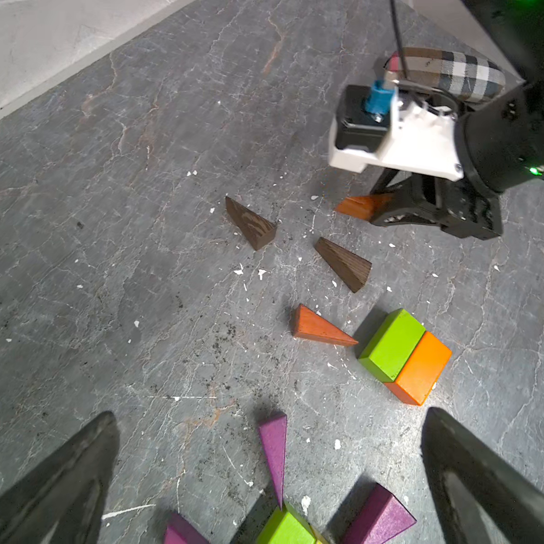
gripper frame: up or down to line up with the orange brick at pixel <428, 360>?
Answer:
It's down in the gripper's frame.
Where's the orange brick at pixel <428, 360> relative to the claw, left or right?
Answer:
For the orange brick at pixel <428, 360>, it's right.
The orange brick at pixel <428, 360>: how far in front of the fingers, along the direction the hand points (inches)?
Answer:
5.9 inches or so.
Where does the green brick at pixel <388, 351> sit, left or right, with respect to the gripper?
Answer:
Should be right.
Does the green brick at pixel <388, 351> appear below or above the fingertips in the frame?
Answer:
In the frame, the green brick at pixel <388, 351> is above the fingertips.
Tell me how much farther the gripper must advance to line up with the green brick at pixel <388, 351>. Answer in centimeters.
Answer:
15.5 centimeters.
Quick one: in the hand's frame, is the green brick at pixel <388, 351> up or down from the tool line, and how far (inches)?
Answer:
You'd move 4.4 inches down.
